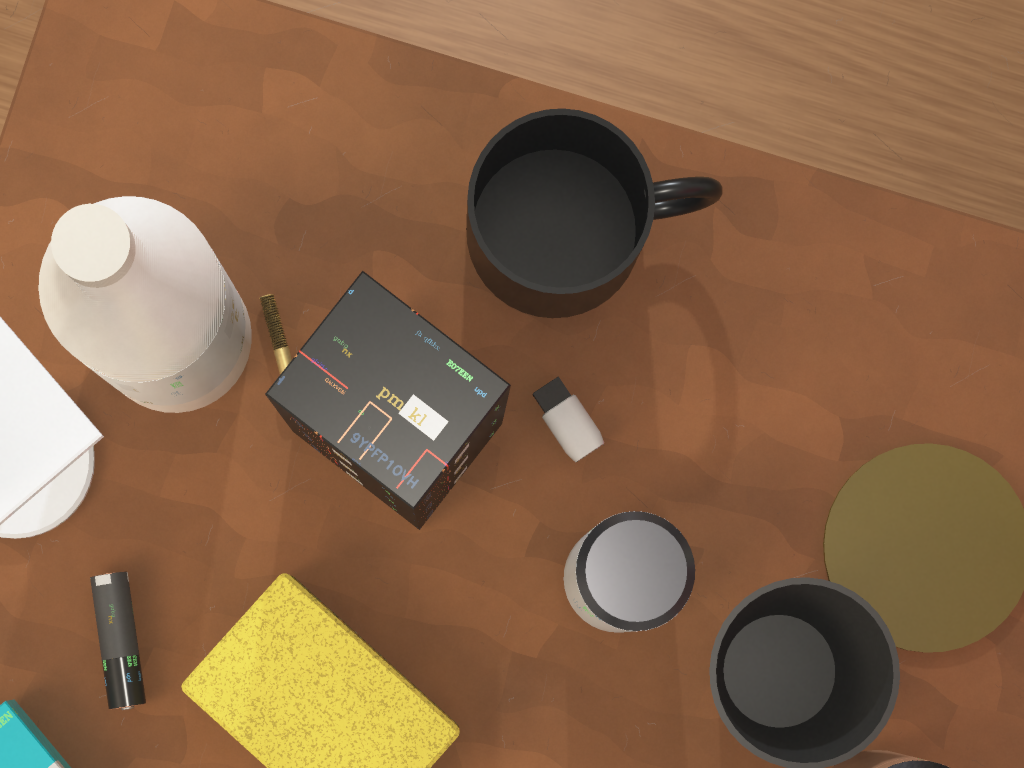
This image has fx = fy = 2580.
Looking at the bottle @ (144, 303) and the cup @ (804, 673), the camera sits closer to the bottle.
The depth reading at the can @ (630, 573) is 1.14 m.
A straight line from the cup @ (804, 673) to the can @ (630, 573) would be 0.17 m long.
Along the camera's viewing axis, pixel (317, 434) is 1.08 m out.
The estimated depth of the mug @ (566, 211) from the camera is 1.29 m.
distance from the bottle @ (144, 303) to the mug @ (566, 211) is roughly 0.30 m
